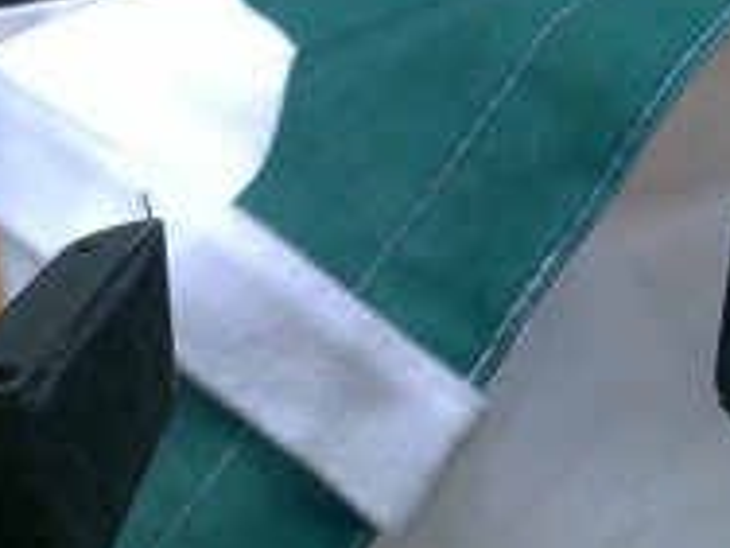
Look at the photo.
> Is the white strap at (254, 324) less than 8 inches away from where the picture was taken?
A: Yes
B: No
A
> Which sits in front relative to the camera, the surface at (584, 448) or the surface at (479, 301)?
A: the surface at (584, 448)
B: the surface at (479, 301)
B
> is the surface at (498, 250) more distant from the lens than the surface at (102, 367)
A: Yes
B: No
A
> depth of the surface at (564, 145)
A: 5.1 inches
B: 10.1 inches
A
